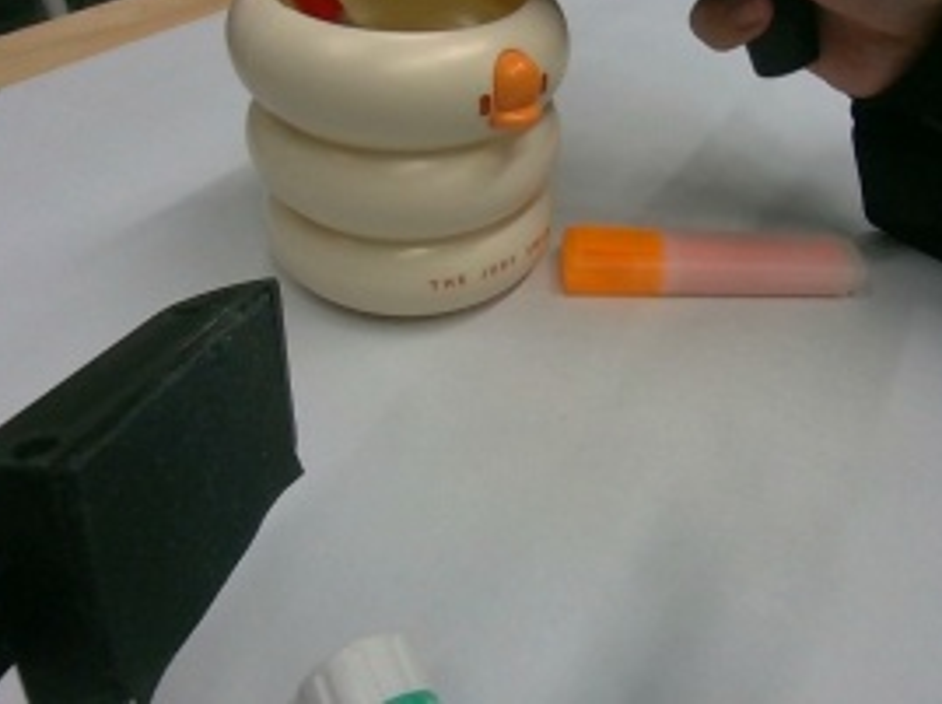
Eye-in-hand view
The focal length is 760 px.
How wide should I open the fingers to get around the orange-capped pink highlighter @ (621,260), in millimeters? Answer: 21mm or so.
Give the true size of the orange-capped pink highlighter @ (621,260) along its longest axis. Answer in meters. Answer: close to 0.117m
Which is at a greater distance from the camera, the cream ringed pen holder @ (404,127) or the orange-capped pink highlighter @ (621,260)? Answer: The orange-capped pink highlighter lies farther out.
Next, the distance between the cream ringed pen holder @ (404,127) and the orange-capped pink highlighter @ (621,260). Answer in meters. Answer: 0.098m
